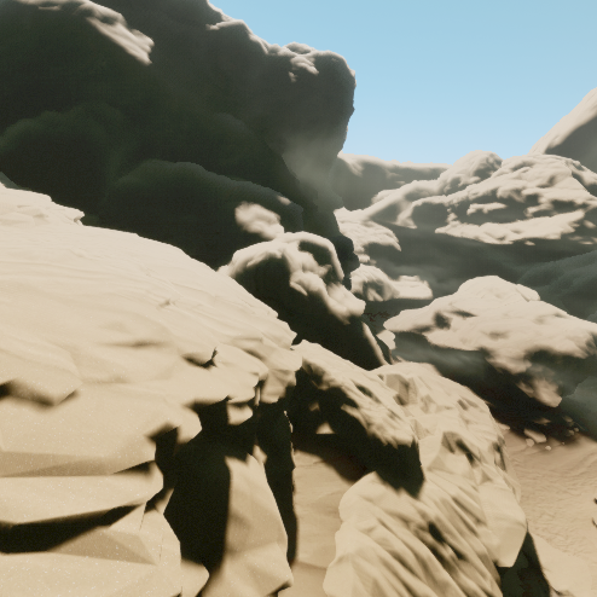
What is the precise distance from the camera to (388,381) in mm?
17991

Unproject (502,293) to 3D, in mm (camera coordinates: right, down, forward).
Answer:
(19090, -447, 38535)

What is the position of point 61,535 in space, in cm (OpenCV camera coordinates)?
(-279, 279, 423)

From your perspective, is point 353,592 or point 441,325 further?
point 441,325

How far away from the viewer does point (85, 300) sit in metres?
7.89

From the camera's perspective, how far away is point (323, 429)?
13.6m

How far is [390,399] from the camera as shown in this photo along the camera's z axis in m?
16.0

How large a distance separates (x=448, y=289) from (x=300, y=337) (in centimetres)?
4129

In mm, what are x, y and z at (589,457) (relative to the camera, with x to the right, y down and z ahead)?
(17260, 9555, 24531)

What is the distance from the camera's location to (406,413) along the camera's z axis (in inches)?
662

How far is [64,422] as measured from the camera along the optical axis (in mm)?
5289

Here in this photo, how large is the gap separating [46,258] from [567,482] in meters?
27.2

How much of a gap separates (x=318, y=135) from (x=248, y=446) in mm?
43814

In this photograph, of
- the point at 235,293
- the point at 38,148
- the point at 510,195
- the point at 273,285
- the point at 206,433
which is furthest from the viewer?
the point at 510,195

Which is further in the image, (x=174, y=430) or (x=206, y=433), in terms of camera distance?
(x=206, y=433)

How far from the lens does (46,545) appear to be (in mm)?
4105

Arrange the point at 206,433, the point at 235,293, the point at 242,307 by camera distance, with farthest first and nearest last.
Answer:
1. the point at 235,293
2. the point at 242,307
3. the point at 206,433

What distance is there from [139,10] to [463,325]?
45.1 m

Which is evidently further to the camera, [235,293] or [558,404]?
[558,404]

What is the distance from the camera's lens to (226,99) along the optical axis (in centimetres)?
4364

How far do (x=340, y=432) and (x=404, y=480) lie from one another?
2561 millimetres

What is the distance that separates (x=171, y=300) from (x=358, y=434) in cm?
812

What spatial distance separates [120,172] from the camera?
32.2 m
